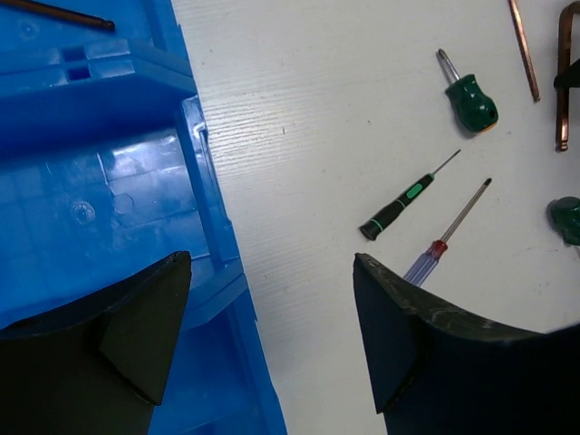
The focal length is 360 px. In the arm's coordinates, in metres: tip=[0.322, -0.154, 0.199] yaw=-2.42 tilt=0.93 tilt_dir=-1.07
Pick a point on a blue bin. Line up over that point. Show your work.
Blue bin: at (91, 181)
Spot straight below the gripper: (229, 244)
Error right in the image ≈ -0.110 m
Error up in the image ≈ 0.050 m
Image right, in the arm's axes = (cos(yaw), sin(yaw)) = (cos(-2.42), sin(-2.42)) = (-0.751, -0.661)
Image up, in the arm's axes = (-sin(yaw), cos(yaw)) = (0.661, -0.751)
Move = error right × image right + error up × image up = -0.110 × (-0.751, -0.661) + 0.050 × (0.661, -0.751) = (0.116, 0.035) m
New position = tip + move = (0.322, -0.154) + (0.116, 0.035) = (0.438, -0.119) m
Distance to move = √(0.116² + 0.035²) = 0.121 m
Lined up to begin with (within 0.02 m)? 0.121 ≥ 0.02, so no
